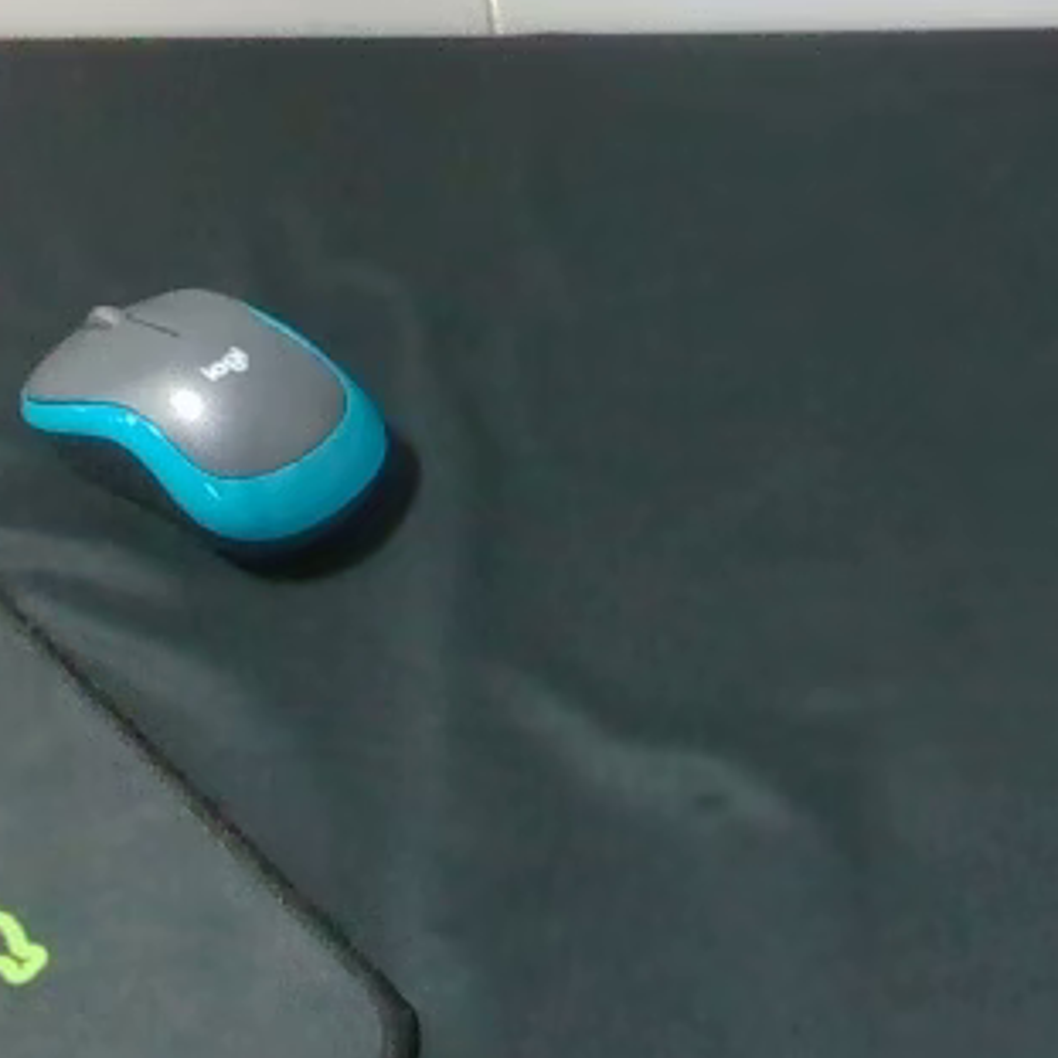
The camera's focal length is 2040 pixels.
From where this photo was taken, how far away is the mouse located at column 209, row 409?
Looks like 46.5 cm.
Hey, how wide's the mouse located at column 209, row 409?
I'd say 5.2 cm.
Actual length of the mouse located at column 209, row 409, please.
Estimated 8.0 cm.
